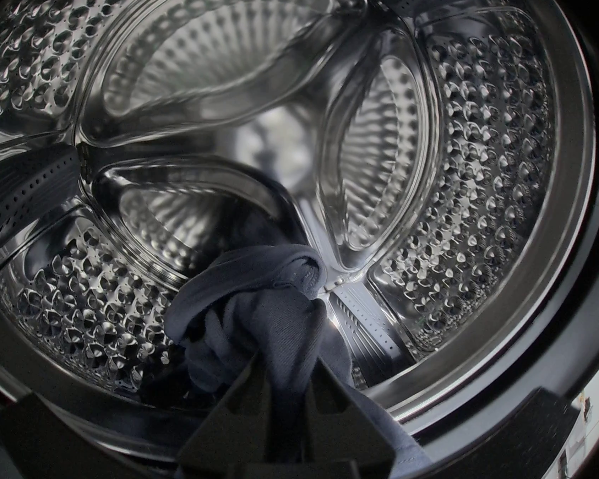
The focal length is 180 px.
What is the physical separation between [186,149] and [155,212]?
3.72 inches

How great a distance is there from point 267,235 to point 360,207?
0.473ft

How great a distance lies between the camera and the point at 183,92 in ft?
0.435

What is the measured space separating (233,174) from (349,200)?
156 mm

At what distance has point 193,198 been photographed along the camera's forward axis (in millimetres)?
195

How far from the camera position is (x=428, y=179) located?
0.803 ft

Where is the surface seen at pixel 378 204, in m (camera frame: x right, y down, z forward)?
(0.126, -0.056, 0.285)

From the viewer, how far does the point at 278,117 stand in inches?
6.38

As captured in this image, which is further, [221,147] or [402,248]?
[402,248]

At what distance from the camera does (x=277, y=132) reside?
0.172m

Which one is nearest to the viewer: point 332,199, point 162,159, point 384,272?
point 162,159

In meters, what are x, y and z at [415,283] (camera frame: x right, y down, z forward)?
(0.165, 0.061, 0.235)

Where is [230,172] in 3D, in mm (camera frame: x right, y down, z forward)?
(-71, -71, 182)

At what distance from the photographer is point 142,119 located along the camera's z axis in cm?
13.4

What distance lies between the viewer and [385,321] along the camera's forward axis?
0.732 ft

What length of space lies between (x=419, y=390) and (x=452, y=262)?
170mm

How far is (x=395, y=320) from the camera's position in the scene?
8.82 inches

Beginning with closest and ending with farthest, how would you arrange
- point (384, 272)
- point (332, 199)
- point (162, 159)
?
point (162, 159) < point (332, 199) < point (384, 272)

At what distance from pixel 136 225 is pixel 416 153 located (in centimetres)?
41.3

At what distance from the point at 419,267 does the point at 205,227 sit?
29.8 centimetres

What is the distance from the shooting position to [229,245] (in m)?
0.232

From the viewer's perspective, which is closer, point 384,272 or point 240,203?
point 240,203
